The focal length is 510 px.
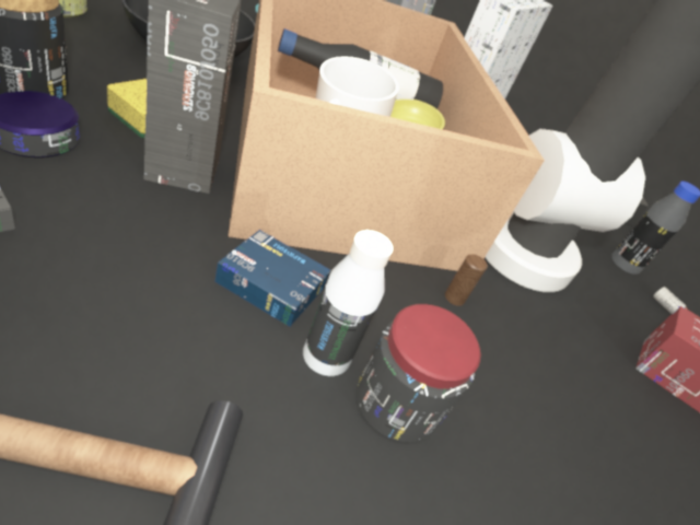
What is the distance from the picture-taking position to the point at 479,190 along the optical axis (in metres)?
0.545

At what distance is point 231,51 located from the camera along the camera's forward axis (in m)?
0.528

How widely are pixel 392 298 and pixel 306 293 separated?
11.2 cm

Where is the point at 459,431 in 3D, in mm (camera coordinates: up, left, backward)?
(-153, -100, -458)

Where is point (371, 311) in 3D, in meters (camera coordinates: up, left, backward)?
(-0.040, -0.018, -0.413)

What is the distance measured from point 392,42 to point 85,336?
0.629 meters

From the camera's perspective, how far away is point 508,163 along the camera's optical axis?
52.3 centimetres

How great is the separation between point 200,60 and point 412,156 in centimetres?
22.2

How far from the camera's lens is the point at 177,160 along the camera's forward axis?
57.0cm

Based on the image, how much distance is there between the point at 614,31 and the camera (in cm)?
219.8

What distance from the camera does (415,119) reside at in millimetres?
688

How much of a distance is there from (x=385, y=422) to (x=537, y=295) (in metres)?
0.316

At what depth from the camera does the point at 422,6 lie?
0.983 metres

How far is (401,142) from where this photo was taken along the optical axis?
1.627 ft

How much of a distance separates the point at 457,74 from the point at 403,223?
0.303 m

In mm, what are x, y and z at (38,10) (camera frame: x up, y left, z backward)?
(268, 329, -565)

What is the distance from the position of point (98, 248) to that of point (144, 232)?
0.047 meters

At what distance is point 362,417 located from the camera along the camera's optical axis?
44.2cm
